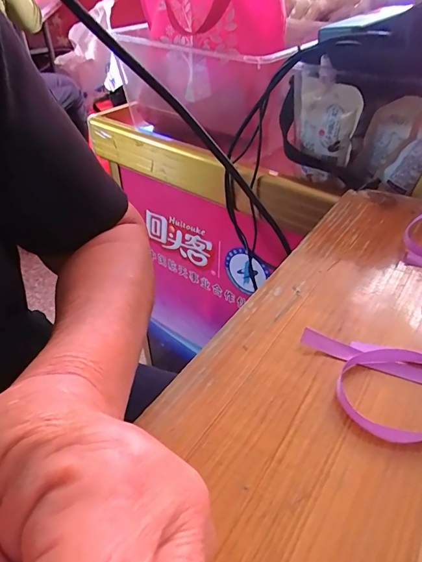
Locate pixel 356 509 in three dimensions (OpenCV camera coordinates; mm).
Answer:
(65, 102, 168)

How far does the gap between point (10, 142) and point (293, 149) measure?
375 mm

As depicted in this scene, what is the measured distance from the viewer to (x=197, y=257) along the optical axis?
0.687 m

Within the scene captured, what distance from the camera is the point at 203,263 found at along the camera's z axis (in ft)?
2.238

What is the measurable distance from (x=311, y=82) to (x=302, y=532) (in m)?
0.445

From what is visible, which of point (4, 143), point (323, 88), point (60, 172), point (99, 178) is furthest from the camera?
point (323, 88)

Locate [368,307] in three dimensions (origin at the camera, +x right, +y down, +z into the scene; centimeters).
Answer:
(11.2, 1.9, 27.0)

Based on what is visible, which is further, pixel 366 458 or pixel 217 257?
pixel 217 257

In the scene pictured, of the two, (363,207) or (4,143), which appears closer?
(4,143)

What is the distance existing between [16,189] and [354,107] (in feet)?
1.217

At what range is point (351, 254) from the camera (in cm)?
32.3

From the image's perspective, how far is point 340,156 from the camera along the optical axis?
18.43 inches

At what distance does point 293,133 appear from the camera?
0.491 meters

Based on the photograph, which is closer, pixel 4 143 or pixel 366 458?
pixel 366 458

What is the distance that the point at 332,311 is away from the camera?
0.261 meters

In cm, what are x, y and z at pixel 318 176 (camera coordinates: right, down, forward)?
(14.2, -13.9, 50.0)

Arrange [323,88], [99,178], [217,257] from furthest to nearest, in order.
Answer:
[217,257], [323,88], [99,178]

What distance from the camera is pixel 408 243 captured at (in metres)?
0.316

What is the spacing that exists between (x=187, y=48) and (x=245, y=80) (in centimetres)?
10.4

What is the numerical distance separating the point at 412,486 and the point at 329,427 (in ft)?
0.141

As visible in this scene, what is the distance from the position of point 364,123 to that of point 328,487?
40.6 centimetres

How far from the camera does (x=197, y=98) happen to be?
0.559 metres

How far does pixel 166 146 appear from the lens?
58.3 centimetres
